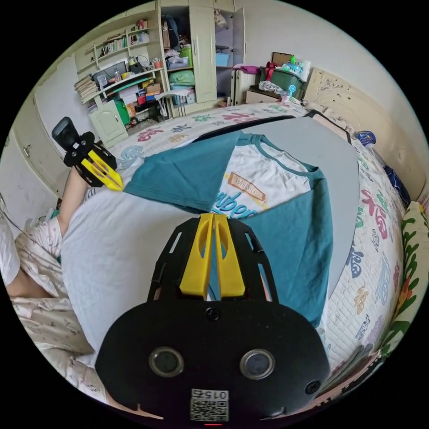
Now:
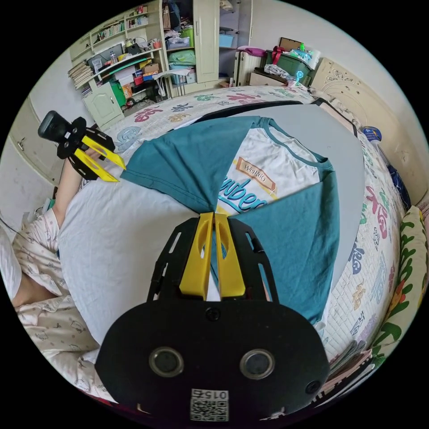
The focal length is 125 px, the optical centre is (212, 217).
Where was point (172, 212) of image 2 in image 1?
[171, 220]
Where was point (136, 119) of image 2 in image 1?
[139, 139]
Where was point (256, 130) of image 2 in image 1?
[248, 146]
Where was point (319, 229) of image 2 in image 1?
[311, 235]
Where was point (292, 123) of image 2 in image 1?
[283, 137]
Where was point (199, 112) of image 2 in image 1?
[197, 132]
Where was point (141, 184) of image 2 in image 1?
[143, 198]
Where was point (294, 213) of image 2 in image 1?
[284, 221]
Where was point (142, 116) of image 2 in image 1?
[145, 136]
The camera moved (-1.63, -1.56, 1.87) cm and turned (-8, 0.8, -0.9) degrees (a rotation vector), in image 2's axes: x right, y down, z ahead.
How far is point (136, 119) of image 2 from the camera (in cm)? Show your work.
In image 1: (139, 139)
Lens distortion: too large to triangulate
Estimated depth ≈ 42.2 cm
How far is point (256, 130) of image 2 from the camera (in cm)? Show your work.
In image 1: (248, 146)
Lens distortion: too large to triangulate
Estimated depth ≈ 32.4 cm
